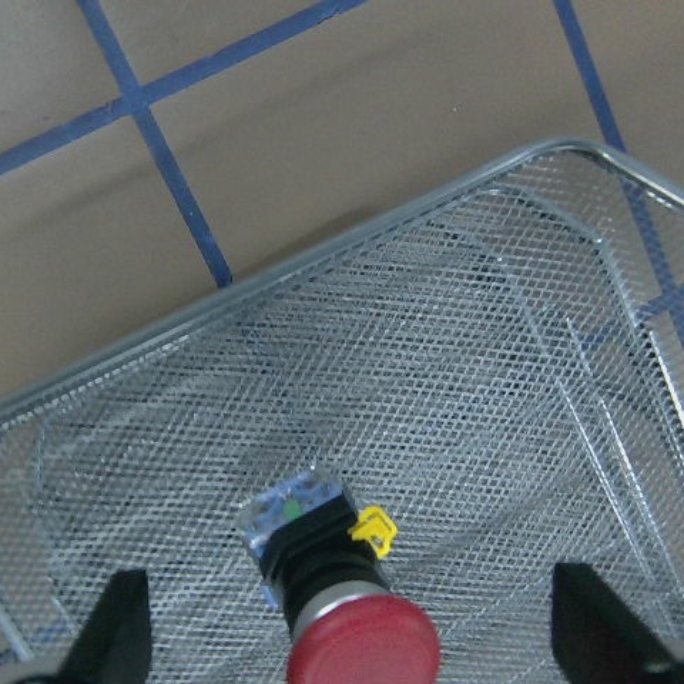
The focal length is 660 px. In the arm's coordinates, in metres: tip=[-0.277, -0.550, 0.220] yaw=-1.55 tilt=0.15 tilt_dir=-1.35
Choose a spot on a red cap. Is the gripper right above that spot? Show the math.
Red cap: at (375, 640)
Going straight down, the gripper lands at: (268, 422)
Error right in the image ~ 0.017 m
Error up in the image ~ -0.038 m
Image right, in the arm's axes = (cos(yaw), sin(yaw)) = (cos(-1.55), sin(-1.55)) = (0.021, -1.000)
Image up, in the arm's axes = (-sin(yaw), cos(yaw)) = (1.000, 0.021)
Move = error right * image right + error up * image up = 0.017 * (0.021, -1.000) + (-0.038) * (1.000, 0.021) = (-0.038, -0.018) m
New position = tip + move = (-0.277, -0.550) + (-0.038, -0.018) = (-0.315, -0.568) m
Distance to move = sqrt((-0.038)**2 + (-0.018)**2) = 0.042 m
Lined up (within 0.02 m)? 0.042 >= 0.02, so no
